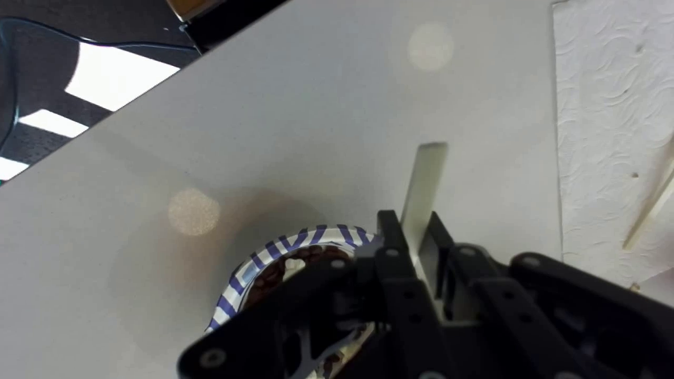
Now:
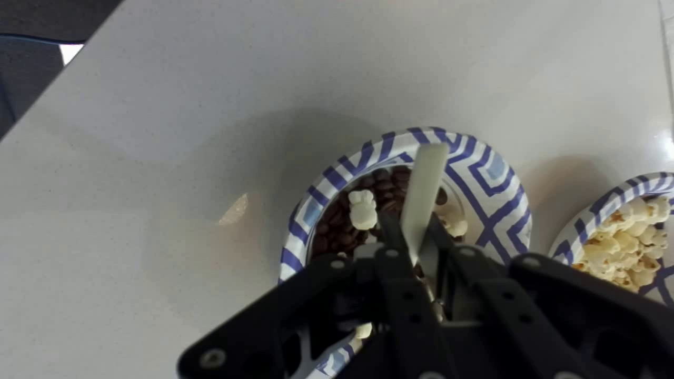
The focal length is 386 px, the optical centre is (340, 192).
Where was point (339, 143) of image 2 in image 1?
[287, 219]
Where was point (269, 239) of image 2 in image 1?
[214, 282]
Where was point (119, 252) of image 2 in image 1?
[91, 269]
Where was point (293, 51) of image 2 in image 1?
[266, 147]
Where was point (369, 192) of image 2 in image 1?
[302, 262]
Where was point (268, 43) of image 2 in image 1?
[248, 138]
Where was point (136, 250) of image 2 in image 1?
[105, 270]
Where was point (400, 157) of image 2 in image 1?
[329, 242]
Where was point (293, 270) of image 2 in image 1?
[224, 313]
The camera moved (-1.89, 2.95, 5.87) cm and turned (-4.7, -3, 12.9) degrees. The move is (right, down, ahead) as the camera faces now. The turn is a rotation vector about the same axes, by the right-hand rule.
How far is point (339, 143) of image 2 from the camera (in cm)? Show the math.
In image 1: (287, 219)
Lens distortion: small
With the camera's turn undone = (287, 219) rotated by (4.7, 3, -12.9) degrees = (311, 196)
Disparity in y = 196 - 143 = 53 px
Pixels from centre = 196 - 192 = 4 px
Depth = (focal length * move down - pixels from centre * move ahead) / disparity = (386 * 2.95 - 4 * 5.87) / 53 = (1138.7 - 23.48) / 53 = 1115.22 / 53 = 21.0 cm
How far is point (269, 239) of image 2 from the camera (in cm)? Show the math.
In image 1: (214, 282)
Lens distortion: small
With the camera's turn undone = (214, 282) rotated by (4.7, 3, -12.9) degrees = (257, 271)
Disparity in y = 271 - 239 = 32 px
Pixels from centre = 271 - 192 = 79 px
Depth = (focal length * move down - pixels from centre * move ahead) / disparity = (386 * 2.95 - 79 * 5.87) / 32 = (1138.7 - 463.73) / 32 = 674.97 / 32 = 21.1 cm
